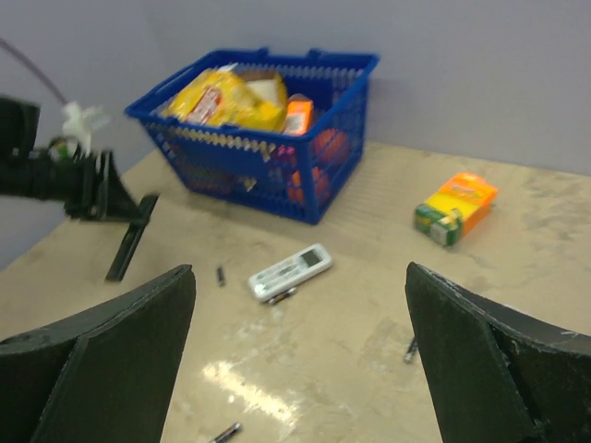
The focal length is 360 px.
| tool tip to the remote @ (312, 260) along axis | 24.4 centimetres |
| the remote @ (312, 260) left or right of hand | right |
